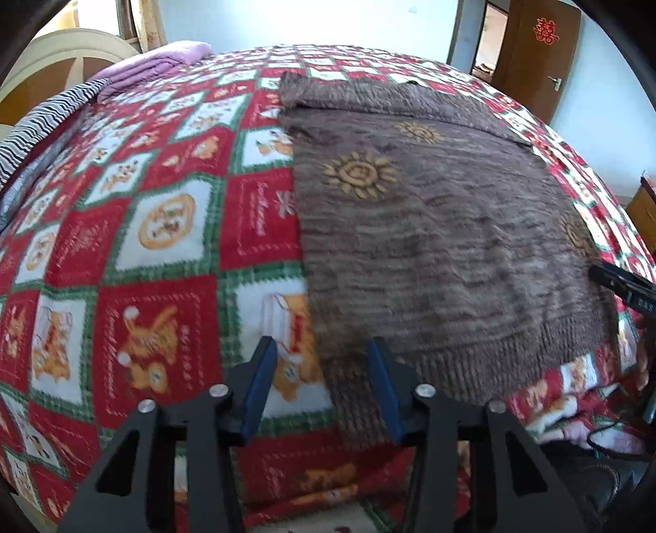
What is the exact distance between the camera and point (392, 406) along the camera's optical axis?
7.4 cm

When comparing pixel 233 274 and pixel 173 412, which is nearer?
pixel 173 412

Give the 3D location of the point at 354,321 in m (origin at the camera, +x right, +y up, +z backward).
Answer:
(0.018, -0.022, -0.129)

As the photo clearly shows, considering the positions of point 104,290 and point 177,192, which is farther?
point 177,192

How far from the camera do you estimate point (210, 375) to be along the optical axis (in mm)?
116

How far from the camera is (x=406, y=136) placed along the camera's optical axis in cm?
23.7

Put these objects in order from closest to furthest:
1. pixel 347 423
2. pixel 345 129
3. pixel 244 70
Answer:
pixel 347 423
pixel 345 129
pixel 244 70

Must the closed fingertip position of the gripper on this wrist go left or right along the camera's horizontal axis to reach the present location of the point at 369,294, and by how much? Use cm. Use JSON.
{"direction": "right", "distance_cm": 2.7}

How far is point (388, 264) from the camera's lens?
144 mm

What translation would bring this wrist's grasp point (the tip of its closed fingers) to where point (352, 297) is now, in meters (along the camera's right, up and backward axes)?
(0.017, 0.025, -0.004)

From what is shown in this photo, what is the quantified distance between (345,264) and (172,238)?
118 millimetres

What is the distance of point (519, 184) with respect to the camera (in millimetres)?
206

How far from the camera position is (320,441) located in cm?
10.7

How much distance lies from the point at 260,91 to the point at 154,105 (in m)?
0.252

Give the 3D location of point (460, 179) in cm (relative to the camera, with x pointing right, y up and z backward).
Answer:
(13.1, 9.3, -19.5)

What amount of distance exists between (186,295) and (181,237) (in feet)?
0.149

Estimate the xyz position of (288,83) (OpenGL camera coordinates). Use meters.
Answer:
(-0.053, 0.321, -0.317)

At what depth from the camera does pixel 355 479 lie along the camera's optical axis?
9.9 centimetres

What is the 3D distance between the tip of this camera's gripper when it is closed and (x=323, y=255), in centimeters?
5.1

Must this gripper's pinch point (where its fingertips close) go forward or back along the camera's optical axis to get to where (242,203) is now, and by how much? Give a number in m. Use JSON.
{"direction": "forward", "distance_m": 0.036}

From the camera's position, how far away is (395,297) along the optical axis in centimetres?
13.5

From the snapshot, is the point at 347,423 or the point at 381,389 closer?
the point at 381,389

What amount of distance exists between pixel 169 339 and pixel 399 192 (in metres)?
0.179

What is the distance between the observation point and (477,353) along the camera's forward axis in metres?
0.121

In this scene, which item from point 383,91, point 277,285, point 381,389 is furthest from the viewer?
point 383,91

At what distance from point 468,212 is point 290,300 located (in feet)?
0.498

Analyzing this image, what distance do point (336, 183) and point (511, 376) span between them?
0.178 m
